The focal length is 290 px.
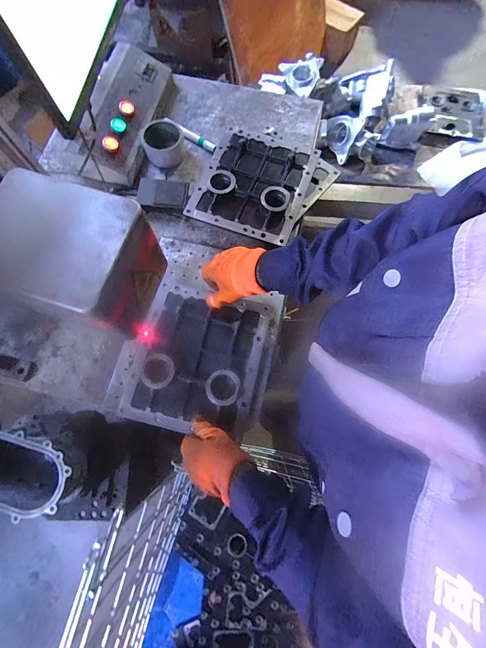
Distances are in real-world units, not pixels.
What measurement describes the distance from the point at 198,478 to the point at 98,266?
33.0 centimetres

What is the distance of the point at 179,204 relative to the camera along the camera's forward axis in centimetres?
60.7

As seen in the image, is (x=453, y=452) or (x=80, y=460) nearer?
(x=453, y=452)

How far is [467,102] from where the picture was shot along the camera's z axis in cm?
103.2

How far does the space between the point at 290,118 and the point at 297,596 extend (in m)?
0.864

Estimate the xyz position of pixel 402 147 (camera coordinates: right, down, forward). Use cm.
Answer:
(54.3, -60.1, 99.9)

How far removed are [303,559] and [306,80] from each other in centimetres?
121.5

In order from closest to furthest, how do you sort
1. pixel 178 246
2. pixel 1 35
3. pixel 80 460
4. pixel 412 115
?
pixel 1 35
pixel 178 246
pixel 80 460
pixel 412 115

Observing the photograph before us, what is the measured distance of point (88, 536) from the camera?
3.480 feet

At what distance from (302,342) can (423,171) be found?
0.709 m

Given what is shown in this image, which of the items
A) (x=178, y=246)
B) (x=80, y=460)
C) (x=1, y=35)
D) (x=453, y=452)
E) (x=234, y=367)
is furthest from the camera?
(x=80, y=460)

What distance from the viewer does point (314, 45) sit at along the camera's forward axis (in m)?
1.716

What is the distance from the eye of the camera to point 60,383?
510mm

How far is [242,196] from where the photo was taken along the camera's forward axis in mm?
579

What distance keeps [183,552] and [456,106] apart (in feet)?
5.692

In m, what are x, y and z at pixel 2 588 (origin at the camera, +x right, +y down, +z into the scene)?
(-0.796, 0.875, 0.968)

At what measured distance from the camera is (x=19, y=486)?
0.674 meters

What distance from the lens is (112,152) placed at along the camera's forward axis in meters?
0.598

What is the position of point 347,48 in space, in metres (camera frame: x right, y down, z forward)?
(0.693, -1.830, 1.945)

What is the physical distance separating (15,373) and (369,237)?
59.2 cm

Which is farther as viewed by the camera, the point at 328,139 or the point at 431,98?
the point at 431,98

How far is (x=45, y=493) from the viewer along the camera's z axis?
68.4cm

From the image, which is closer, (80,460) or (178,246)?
(178,246)
